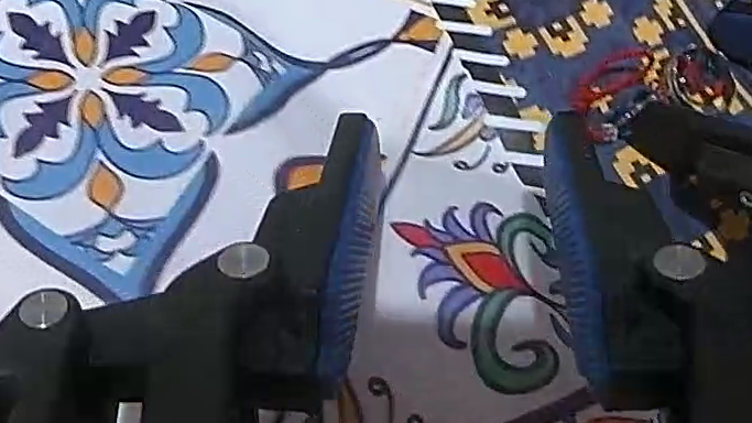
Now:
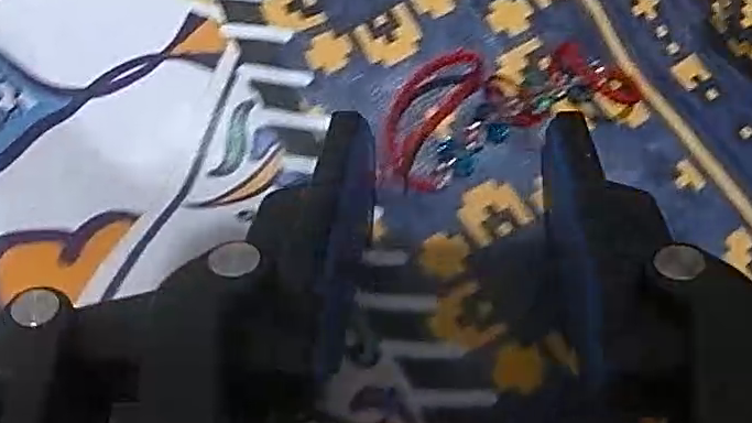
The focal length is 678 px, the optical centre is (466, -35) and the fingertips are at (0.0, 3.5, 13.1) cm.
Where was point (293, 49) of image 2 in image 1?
[493, 40]
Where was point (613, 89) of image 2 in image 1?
[718, 88]
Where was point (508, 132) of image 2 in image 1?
[650, 110]
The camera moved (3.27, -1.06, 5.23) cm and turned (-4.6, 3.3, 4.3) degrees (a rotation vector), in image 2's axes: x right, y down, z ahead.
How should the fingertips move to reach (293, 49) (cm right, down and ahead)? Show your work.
Same point in image 1: (493, 40)
Lens distortion: small
Without the rotation = (493, 40) rotated by (4.6, -3.3, -4.3) degrees = (457, -15)
Disparity in x = 457 − 293 = 164 px
Pixels from centre = 457 − 466 = -9 px
Depth = (focal length × move right − pixels from centre × move ahead) / disparity = (678 × 3.27 − (-9) × 5.23) / 164 = (2217.06 − (-47.07)) / 164 = 2264.13 / 164 = 13.8 cm
Right of the camera = (x − centre x) × depth / focal length = (293 − 466) × 13.8 / 678 = -3.5 cm
Down from the camera = (y − centre y) × depth / focal length = (49 − (-35)) × 13.8 / 678 = 1.7 cm
Offset = (right, down, depth) − fingertips = (-3.5, 1.7, 13.8) − (0.0, 3.5, 13.1) = (-3.5, -1.8, 0.7) cm
Between the fingers? maybe
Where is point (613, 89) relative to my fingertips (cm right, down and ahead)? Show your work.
Same point in image 1: (718, 88)
Lens distortion: significant, but it mostly cancels in the depth
Without the rotation = (718, 88) rotated by (4.6, -3.3, -4.3) degrees = (678, 14)
Disparity in y = 14 − 89 = -75 px
Pixels from centre = 14 − (-35) = 49 px
Depth = (focal length × move down − pixels from centre × move ahead) / disparity = (678 × (-1.06) − 49 × 5.23) / (-75) = (-718.68 − 256.27) / (-75) = -974.95 / (-75) = 13.0 cm
Right of the camera = (x − centre x) × depth / focal length = (613 − 466) × 13.0 / 678 = 2.8 cm
Down from the camera = (y − centre y) × depth / focal length = (89 − (-35)) × 13.0 / 678 = 2.4 cm
Offset = (right, down, depth) − fingertips = (2.8, 2.4, 13.0) − (0.0, 3.5, 13.1) = (2.8, -1.1, -0.1) cm
Between the fingers? maybe
